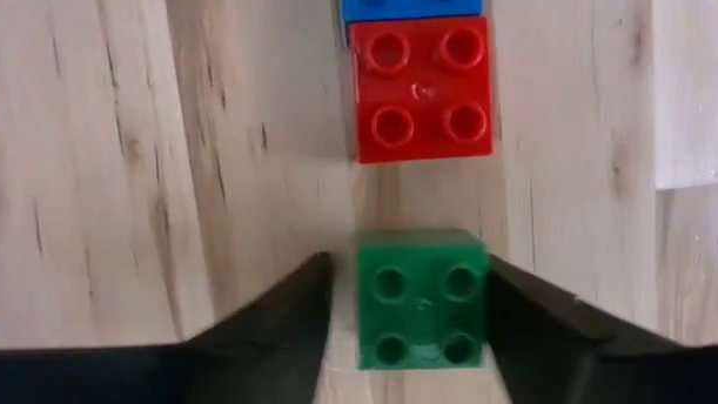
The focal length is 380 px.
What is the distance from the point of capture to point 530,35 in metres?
0.101

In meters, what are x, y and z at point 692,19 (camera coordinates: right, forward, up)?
(0.091, 0.100, 0.050)

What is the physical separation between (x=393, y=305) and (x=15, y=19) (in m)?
0.121

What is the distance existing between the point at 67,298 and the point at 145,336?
0.024 meters

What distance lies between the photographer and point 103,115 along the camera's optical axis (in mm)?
104

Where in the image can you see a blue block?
(413, 2)

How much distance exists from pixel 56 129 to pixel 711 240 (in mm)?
187

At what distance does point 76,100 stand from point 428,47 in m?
0.093

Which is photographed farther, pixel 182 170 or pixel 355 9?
pixel 182 170

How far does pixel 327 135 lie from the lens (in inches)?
4.12

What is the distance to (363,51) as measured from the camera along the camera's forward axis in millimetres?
84

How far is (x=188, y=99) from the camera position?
0.104m

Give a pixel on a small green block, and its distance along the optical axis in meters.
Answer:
[422,298], 0.091 meters

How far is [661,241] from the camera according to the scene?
108 mm

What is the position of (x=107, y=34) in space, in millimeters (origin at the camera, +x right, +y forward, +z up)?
(-66, 102, 44)

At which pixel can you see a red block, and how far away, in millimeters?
(422,89), 85 millimeters

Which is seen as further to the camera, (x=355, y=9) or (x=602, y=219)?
(x=602, y=219)

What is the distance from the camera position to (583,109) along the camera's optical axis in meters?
0.103

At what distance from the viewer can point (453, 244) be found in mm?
93

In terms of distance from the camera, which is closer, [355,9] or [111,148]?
[355,9]
